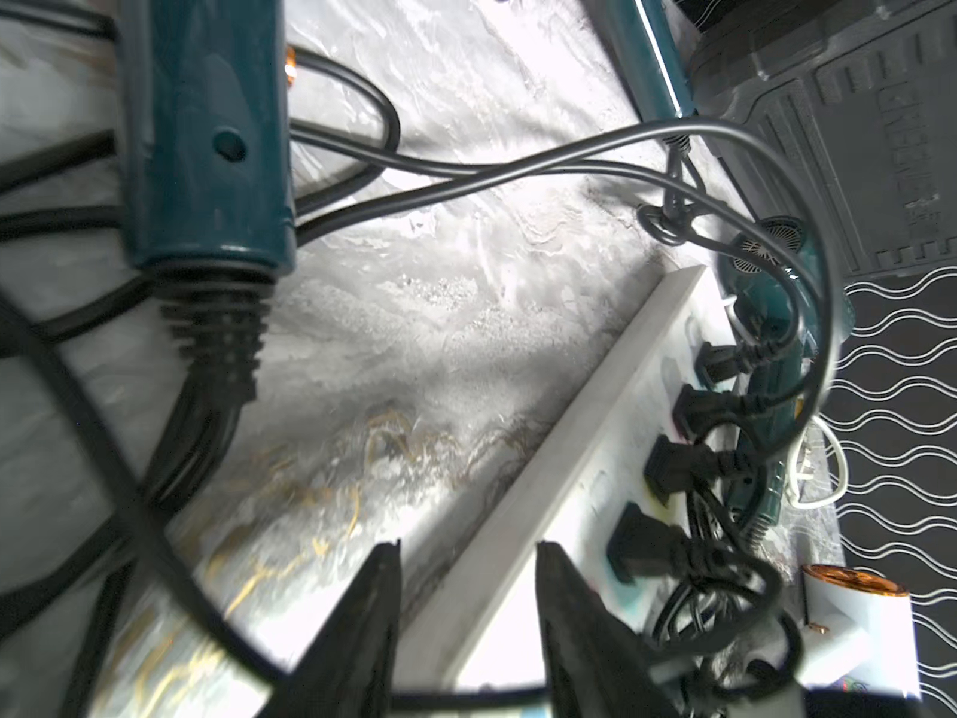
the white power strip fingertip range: 4.0 centimetres.
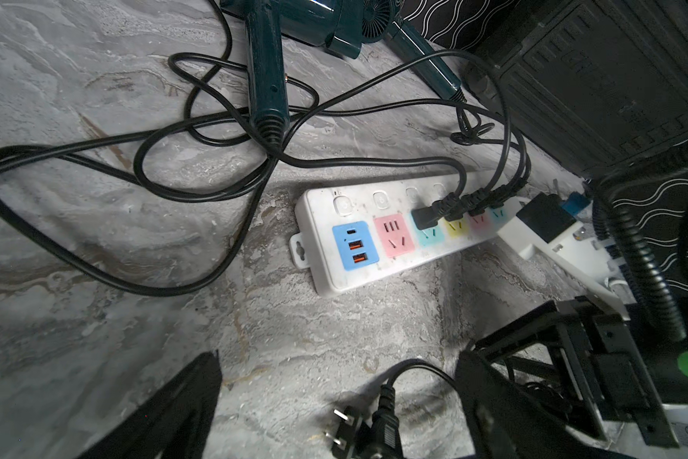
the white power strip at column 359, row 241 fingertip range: 11.8 centimetres.
